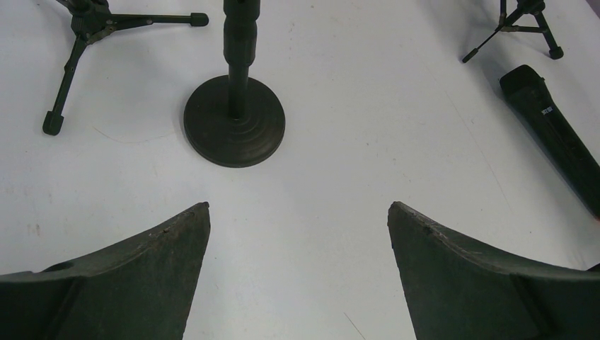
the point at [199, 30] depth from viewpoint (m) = 0.37
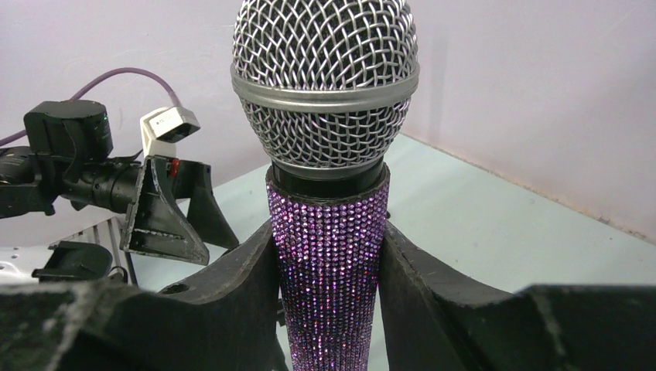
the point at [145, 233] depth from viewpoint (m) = 0.34
